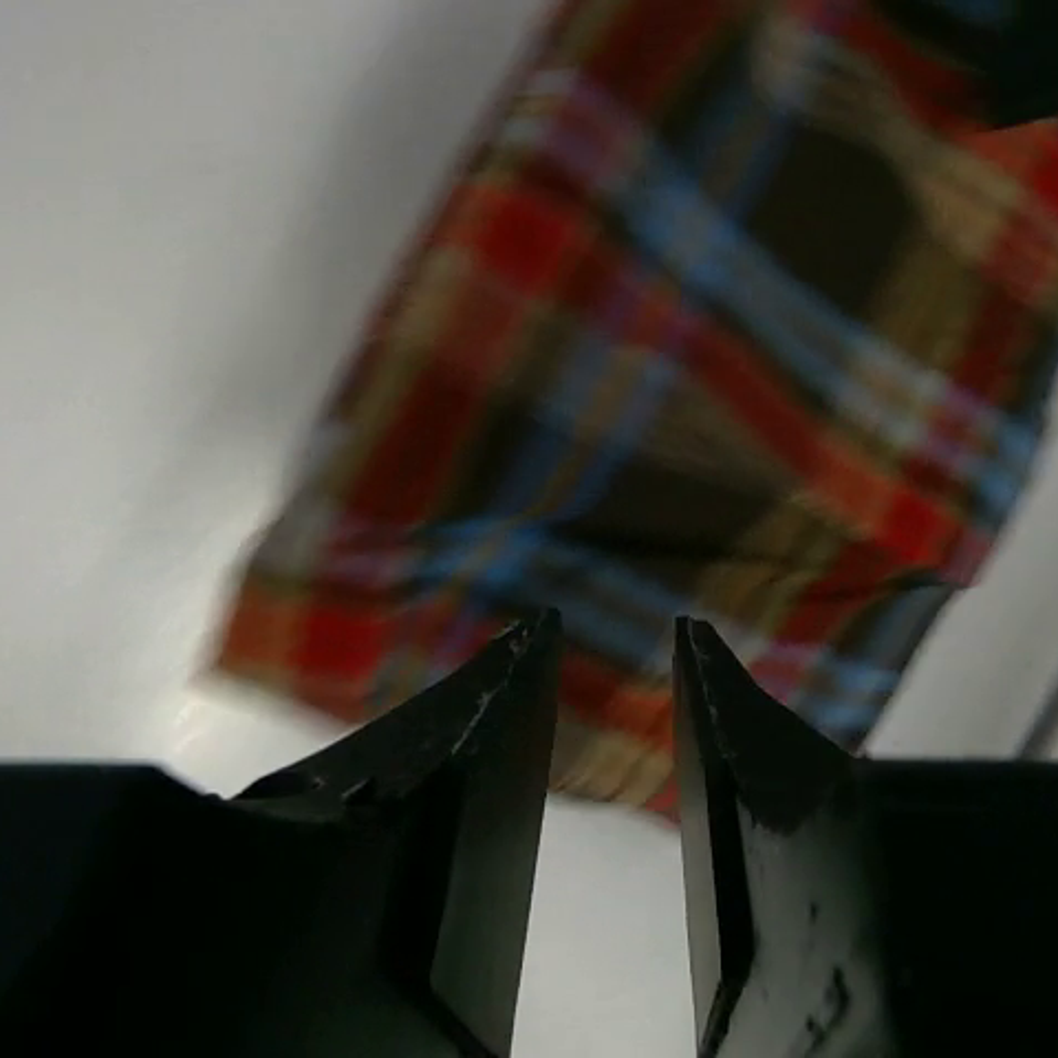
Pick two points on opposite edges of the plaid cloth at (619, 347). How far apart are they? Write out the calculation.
Actual span ≈ 17.8 cm
Edge pixels: (407, 257), (1006, 512)
Span in the image = √((1006 - 407)² + (512 - 257)²) = 651 px
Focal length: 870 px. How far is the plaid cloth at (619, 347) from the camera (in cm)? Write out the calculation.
Distance from the camera = focal length × actual span / span in the image = 870 × 17.8 / 651 = 23.8 cm
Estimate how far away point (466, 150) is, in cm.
26.7
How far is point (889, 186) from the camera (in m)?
0.24
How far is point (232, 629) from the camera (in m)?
0.21
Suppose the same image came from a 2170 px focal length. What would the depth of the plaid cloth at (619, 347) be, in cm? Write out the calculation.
Distance from the camera = focal length × actual span / span in the image = 2170 × 17.8 / 651 = 59.3 cm
